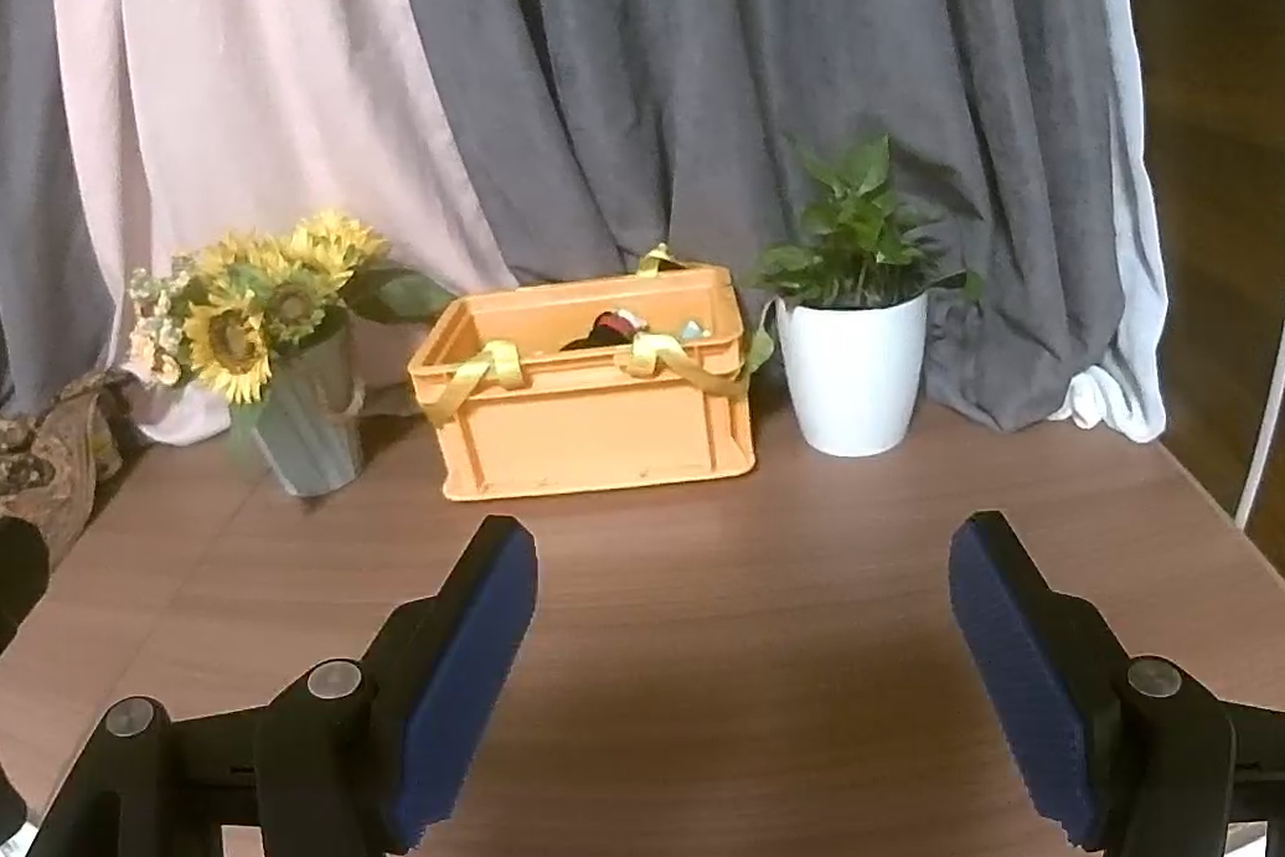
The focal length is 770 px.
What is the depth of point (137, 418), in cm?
76.1
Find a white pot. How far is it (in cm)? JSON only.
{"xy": [850, 361], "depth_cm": 64.8}
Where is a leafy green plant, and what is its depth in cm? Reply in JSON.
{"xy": [856, 256], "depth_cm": 65.4}
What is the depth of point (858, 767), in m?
0.389
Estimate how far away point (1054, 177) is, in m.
0.611
